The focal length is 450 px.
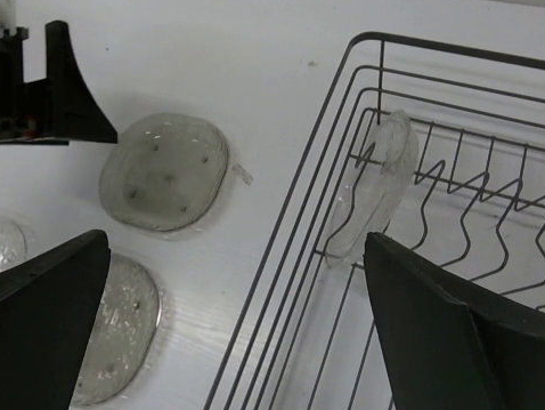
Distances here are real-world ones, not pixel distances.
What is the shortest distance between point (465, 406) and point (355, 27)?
54.5 centimetres

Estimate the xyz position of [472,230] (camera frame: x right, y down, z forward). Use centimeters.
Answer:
(19.0, 2.4, 43.6)

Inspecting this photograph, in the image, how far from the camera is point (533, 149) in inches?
17.99

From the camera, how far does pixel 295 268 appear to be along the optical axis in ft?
1.416

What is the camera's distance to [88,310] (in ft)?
0.426

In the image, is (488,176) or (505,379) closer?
(505,379)

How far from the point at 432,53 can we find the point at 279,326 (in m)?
0.358

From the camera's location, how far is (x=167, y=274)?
0.459m

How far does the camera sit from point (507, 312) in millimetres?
83

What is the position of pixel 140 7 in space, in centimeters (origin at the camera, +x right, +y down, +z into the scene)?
(-19.0, -28.4, 62.1)

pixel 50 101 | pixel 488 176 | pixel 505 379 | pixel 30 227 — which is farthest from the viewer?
pixel 30 227

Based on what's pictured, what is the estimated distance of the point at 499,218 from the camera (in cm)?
43.8

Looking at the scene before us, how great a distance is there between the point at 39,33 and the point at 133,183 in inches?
12.43

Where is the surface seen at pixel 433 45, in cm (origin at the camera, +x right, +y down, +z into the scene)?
(14.2, -14.0, 39.2)

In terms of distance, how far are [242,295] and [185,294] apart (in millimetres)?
58

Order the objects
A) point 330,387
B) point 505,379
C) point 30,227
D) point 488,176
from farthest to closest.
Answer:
point 30,227, point 488,176, point 330,387, point 505,379

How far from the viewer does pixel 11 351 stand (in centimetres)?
8.9

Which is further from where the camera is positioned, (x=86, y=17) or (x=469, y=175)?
(x=86, y=17)

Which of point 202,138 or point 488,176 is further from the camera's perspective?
point 202,138

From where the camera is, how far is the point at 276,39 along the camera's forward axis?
565 millimetres

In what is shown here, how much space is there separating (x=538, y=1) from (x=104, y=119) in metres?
0.513

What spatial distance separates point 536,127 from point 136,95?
0.450m

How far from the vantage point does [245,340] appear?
423 millimetres
